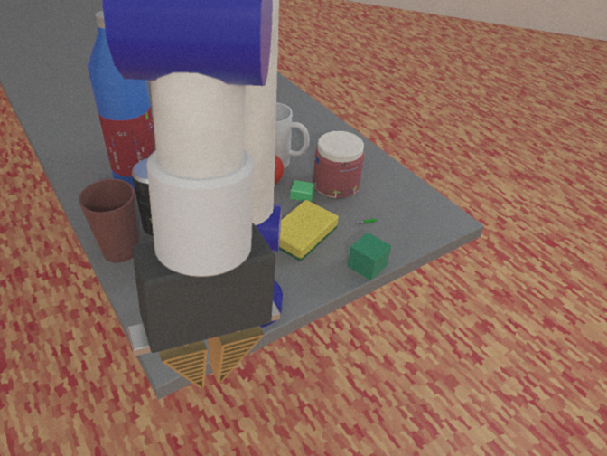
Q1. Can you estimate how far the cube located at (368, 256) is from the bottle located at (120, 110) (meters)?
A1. 0.457 meters

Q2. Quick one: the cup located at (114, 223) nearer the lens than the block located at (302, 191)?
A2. yes

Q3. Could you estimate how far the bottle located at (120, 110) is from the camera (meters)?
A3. 0.843 meters

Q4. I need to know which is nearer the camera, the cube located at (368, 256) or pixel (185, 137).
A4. pixel (185, 137)

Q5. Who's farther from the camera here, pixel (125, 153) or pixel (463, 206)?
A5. pixel (463, 206)

